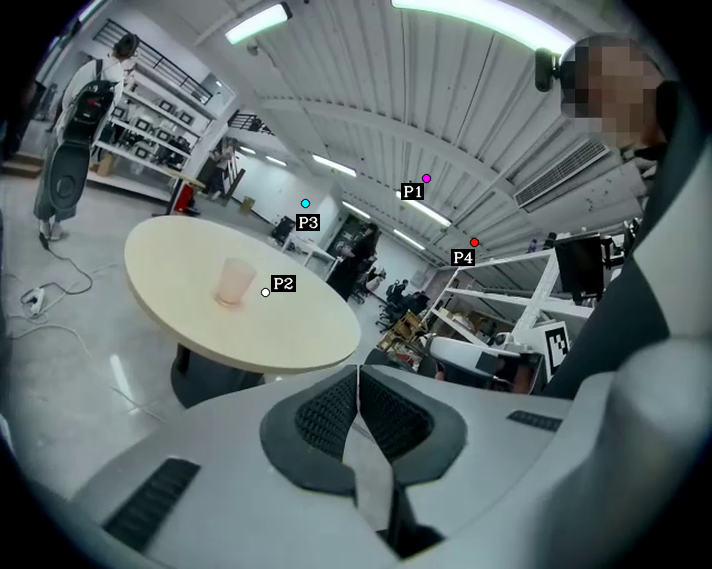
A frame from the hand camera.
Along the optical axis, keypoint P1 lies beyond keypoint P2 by 2.20 meters.
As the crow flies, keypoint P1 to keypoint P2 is 3.38 meters.
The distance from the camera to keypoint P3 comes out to 5.21 meters.
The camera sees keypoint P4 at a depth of 3.59 meters.
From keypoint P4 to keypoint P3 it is 5.15 meters.
